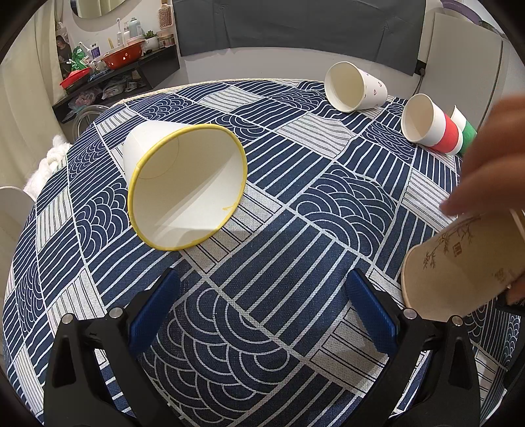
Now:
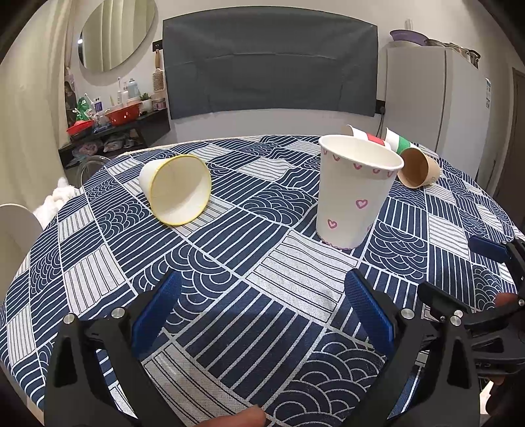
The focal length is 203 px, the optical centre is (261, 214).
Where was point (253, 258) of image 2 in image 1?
[320, 324]
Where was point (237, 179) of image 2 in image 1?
[279, 149]
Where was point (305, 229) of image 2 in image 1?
[387, 265]
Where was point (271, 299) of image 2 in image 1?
[342, 388]
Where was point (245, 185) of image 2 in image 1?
[293, 162]
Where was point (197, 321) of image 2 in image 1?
[242, 420]
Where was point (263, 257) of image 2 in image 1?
[335, 322]
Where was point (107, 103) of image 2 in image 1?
[105, 47]
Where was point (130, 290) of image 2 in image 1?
hidden
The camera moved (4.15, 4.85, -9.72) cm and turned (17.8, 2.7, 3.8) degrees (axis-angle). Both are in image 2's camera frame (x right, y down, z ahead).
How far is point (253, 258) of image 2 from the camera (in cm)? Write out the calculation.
In image 1: (320, 324)
Lens distortion: too large to triangulate
Estimated depth ≈ 17.3 cm
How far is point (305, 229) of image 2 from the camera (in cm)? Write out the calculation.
In image 1: (387, 265)
Lens distortion: too large to triangulate
Estimated depth ≈ 20.4 cm
